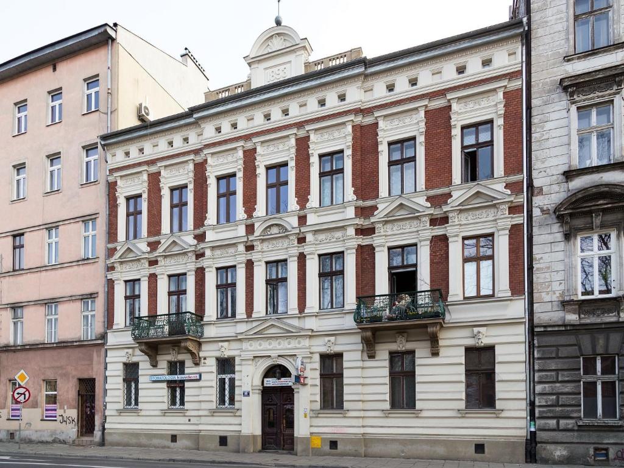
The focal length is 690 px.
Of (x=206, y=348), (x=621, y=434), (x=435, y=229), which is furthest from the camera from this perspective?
(x=206, y=348)

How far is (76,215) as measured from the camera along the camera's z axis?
31469mm

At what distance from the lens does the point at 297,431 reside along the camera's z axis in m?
23.8

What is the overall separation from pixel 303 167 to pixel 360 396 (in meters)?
8.45

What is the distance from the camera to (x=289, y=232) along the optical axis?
82.4ft

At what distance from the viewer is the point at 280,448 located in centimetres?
2445

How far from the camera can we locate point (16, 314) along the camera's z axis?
3306cm

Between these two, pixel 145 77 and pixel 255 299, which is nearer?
pixel 255 299

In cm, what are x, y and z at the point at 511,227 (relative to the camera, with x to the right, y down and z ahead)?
(613, -20, 2128)

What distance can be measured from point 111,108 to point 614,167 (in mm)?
21496

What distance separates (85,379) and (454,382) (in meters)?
16.7

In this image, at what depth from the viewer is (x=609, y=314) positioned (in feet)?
63.7

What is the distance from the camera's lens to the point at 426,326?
2189 cm

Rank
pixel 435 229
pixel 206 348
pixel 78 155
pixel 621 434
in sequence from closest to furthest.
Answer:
1. pixel 621 434
2. pixel 435 229
3. pixel 206 348
4. pixel 78 155

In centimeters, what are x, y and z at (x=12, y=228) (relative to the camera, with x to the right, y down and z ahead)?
(-1461, -25, 3381)

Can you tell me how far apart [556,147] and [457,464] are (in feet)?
32.3

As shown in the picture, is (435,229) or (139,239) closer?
(435,229)

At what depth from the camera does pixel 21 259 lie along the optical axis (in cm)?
3350

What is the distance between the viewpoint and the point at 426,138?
23.2 meters

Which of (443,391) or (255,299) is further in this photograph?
(255,299)

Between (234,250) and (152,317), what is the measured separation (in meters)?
4.47

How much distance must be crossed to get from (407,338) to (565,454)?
18.9ft

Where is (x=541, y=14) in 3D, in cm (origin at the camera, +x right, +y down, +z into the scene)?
(720, -689, 2175)
